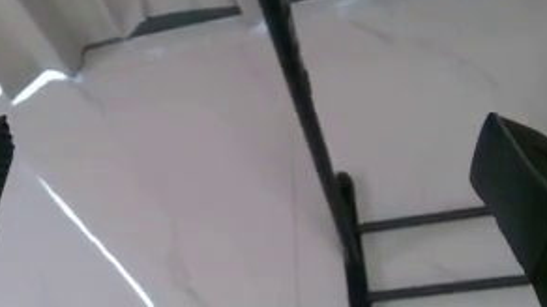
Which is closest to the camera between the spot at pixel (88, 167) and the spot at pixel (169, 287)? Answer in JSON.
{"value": "spot at pixel (169, 287)"}
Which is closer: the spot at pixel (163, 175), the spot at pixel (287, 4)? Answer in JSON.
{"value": "spot at pixel (287, 4)"}
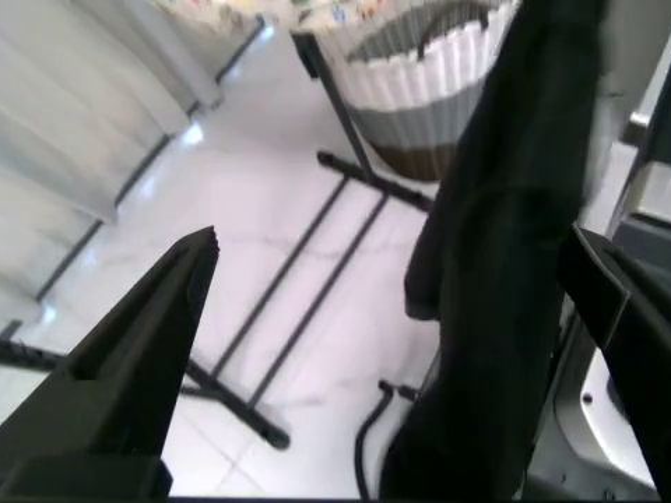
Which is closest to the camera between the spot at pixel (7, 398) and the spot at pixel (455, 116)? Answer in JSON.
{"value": "spot at pixel (455, 116)"}
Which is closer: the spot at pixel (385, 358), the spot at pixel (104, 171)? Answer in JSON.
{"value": "spot at pixel (385, 358)"}
